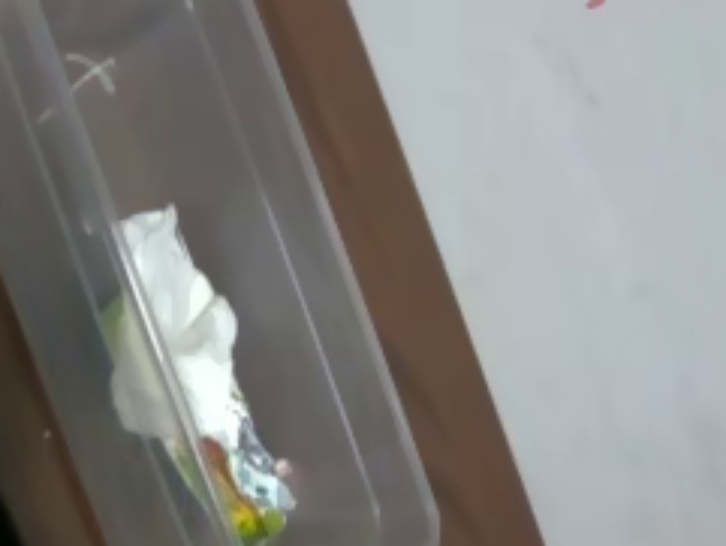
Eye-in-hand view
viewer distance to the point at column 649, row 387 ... 0.67 metres
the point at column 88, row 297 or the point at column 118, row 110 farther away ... the point at column 118, row 110
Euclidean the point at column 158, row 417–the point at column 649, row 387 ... 0.39 metres
